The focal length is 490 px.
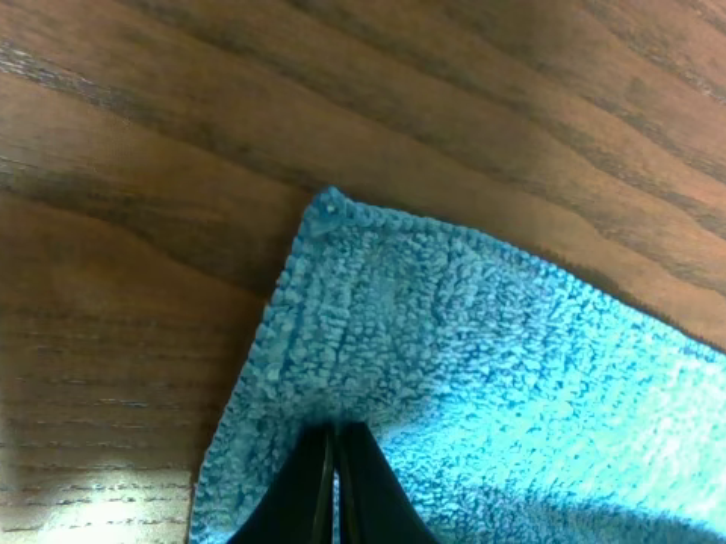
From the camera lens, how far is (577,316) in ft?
0.360

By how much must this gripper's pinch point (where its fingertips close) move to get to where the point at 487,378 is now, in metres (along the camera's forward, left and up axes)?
(0.009, -0.033, 0.012)

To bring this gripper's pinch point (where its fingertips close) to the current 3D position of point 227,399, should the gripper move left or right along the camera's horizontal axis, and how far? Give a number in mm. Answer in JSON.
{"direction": "left", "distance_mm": 17}

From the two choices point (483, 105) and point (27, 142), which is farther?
point (483, 105)

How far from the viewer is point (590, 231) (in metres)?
0.111

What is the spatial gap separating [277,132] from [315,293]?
0.027m

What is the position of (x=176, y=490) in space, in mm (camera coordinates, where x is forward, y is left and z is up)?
(87, 34, -40)

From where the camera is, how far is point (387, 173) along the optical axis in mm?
86

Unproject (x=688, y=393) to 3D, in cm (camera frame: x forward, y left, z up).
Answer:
(13.5, -8.6, -3.2)

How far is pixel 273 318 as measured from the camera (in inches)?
3.25

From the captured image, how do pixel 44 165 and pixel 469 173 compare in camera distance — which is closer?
pixel 44 165

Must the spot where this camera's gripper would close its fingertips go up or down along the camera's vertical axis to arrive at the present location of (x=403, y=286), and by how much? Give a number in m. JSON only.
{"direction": "up", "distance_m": 0.031}

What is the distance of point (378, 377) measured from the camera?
0.094 m

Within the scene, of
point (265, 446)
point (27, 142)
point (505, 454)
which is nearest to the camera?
point (27, 142)

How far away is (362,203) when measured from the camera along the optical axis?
3.32 inches

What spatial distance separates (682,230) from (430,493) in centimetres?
8.8

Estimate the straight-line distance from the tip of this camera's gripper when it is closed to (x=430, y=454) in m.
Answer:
0.024

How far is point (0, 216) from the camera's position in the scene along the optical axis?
0.064m

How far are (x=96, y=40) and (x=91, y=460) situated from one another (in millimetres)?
66

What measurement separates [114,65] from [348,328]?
5.5cm

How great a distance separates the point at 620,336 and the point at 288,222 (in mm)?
84

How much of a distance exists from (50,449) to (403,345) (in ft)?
0.206

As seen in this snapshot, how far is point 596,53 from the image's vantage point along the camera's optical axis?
97mm

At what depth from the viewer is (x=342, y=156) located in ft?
0.269

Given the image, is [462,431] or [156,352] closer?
[156,352]

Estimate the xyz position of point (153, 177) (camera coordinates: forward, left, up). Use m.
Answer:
(0.071, 0.031, 0.014)

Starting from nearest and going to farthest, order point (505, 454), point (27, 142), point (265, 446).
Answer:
point (27, 142) → point (265, 446) → point (505, 454)
